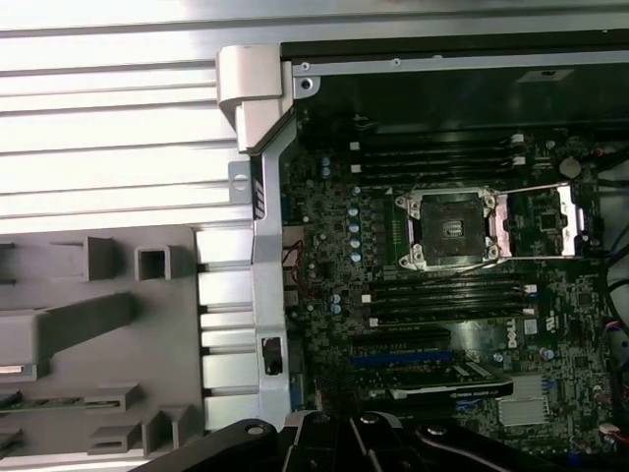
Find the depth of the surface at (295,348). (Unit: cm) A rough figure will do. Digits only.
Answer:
31
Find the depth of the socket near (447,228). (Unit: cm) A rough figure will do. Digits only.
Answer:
36
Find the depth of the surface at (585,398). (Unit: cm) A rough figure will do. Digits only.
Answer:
36
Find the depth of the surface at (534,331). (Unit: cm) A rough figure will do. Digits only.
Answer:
36
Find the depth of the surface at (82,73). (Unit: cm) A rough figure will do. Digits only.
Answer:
38
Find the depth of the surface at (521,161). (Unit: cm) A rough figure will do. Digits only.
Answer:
34
